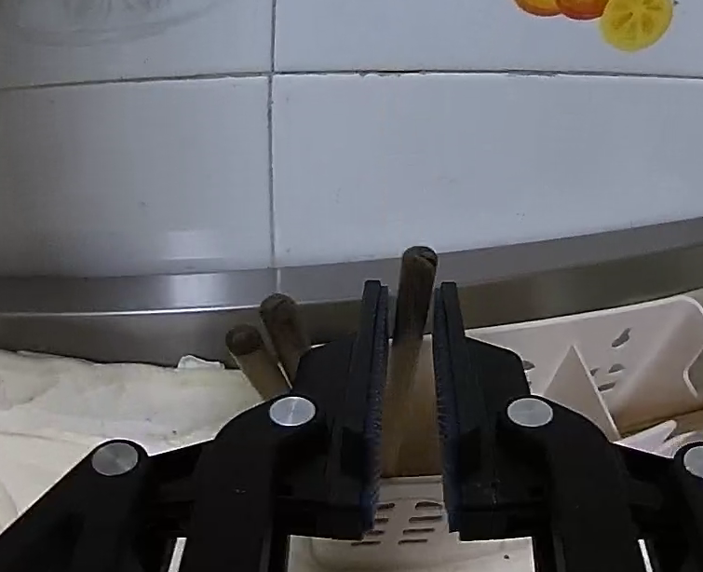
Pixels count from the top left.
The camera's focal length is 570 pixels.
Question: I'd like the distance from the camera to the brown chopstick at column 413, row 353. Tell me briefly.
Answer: 12.2 centimetres.

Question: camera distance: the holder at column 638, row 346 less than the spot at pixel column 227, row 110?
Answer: no

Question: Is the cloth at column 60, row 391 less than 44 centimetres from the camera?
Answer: yes

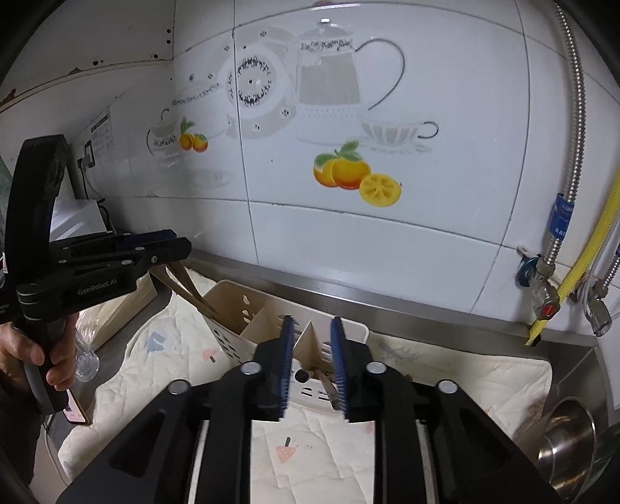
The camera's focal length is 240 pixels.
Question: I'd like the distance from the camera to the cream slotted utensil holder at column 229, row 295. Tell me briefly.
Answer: 31.0 centimetres.

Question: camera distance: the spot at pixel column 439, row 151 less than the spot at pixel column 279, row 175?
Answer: yes

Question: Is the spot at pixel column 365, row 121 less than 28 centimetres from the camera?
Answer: yes

